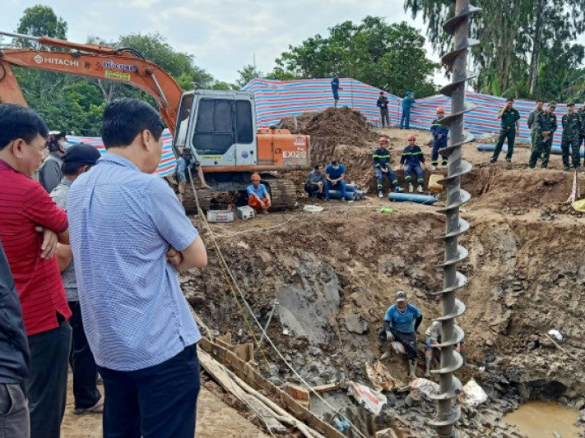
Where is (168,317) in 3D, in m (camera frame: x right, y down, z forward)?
(-0.43, 0.35, 1.87)

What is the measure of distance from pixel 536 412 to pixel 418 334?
2153mm

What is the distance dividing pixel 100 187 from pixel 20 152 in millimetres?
642

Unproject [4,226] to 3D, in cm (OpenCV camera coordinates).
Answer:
(-120, 3, 226)

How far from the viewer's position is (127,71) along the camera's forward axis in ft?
30.5

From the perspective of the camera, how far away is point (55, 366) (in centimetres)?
246

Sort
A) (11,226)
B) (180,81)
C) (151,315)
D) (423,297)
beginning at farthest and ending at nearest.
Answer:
(180,81), (423,297), (11,226), (151,315)

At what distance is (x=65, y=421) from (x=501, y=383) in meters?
7.17

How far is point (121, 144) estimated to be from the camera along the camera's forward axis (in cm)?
198

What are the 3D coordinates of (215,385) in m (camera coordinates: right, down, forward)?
(-0.62, 1.33, 4.26)

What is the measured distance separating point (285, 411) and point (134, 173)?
2871 mm

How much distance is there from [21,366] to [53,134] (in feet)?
13.6

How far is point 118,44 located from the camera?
35.3 meters

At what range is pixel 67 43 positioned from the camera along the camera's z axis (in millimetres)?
8462

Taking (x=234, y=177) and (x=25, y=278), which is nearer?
(x=25, y=278)

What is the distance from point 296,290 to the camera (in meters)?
8.68

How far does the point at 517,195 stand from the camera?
11.0 meters

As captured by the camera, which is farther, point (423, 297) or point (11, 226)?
point (423, 297)

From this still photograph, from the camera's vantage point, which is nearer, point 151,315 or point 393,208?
point 151,315

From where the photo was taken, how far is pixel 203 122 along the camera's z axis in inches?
381

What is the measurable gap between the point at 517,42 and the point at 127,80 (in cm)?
2219

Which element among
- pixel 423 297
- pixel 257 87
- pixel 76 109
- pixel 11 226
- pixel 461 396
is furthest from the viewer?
pixel 76 109

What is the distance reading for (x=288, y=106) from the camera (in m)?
18.1
